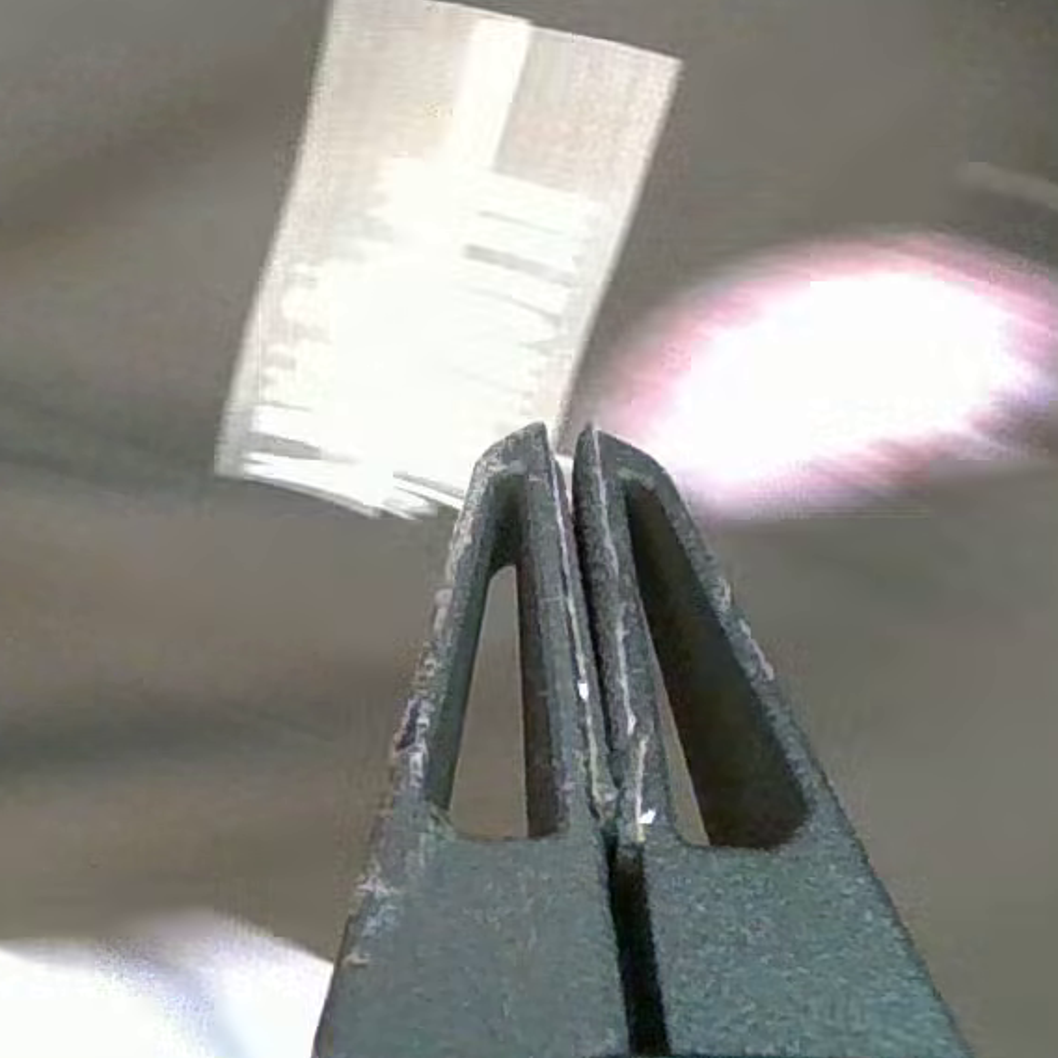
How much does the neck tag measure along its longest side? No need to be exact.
9 cm
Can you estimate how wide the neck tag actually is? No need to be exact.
6 cm
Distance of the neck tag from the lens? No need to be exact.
21 cm
